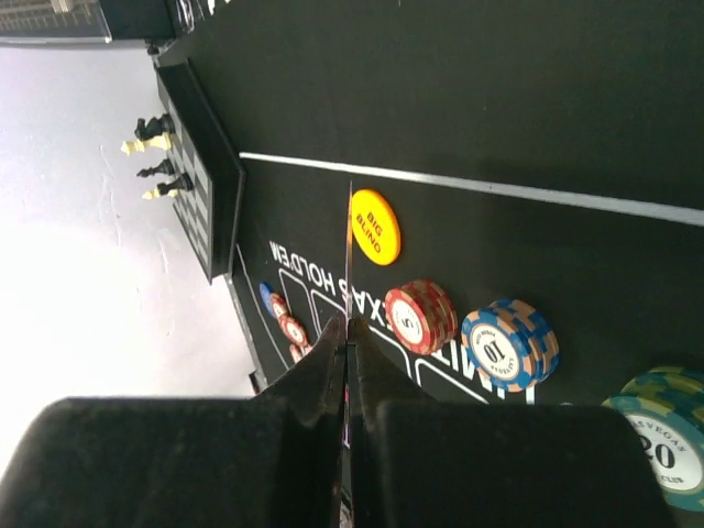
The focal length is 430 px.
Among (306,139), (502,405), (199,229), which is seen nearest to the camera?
(502,405)

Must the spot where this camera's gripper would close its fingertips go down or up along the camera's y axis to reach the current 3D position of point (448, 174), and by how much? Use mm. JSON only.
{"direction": "up", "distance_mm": 64}

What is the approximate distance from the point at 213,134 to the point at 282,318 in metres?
0.218

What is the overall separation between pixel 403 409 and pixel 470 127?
168 millimetres

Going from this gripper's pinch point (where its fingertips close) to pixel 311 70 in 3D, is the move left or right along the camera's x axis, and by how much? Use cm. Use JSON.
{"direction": "left", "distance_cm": 2.4}

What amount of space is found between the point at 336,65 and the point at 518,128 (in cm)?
12.7

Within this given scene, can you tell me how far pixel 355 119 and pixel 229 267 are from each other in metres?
0.490

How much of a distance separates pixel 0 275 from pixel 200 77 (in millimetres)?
474

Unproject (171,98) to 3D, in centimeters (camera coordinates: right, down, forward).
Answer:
(-19.4, -18.2, 45.8)

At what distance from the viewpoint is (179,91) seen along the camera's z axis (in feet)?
1.517

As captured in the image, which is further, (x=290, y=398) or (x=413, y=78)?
(x=413, y=78)

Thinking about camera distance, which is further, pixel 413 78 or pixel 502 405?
pixel 413 78

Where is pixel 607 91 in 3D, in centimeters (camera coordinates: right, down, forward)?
(7.7, -5.3, 12.9)

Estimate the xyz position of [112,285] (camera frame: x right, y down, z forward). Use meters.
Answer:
(-0.418, 0.030, 0.746)

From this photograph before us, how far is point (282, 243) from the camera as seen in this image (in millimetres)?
444

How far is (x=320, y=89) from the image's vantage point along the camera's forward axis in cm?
27.0

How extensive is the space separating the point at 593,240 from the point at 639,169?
0.097 feet

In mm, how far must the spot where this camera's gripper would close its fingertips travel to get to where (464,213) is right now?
87

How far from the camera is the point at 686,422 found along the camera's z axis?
12.6 cm

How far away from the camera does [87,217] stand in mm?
695

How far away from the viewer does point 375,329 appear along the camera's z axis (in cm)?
32.8

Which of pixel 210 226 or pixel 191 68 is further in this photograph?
pixel 210 226

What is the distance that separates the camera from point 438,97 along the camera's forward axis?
188mm

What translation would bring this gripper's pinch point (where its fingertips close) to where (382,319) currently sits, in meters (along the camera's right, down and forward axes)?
(0.023, 0.017, 0.164)

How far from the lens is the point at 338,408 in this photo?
0.245 feet

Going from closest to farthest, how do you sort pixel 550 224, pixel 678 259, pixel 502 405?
pixel 502 405 < pixel 678 259 < pixel 550 224

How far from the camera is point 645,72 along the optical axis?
0.391 ft
